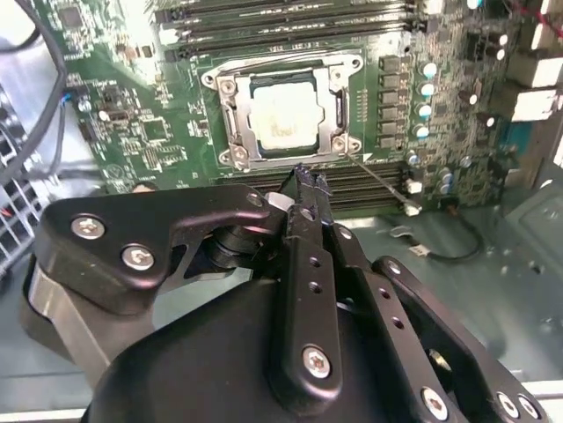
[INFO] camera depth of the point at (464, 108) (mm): 234
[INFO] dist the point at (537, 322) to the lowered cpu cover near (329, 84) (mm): 180
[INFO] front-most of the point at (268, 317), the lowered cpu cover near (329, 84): point at (268, 317)
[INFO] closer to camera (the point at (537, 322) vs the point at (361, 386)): point at (361, 386)
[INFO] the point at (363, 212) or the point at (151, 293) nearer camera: point at (151, 293)
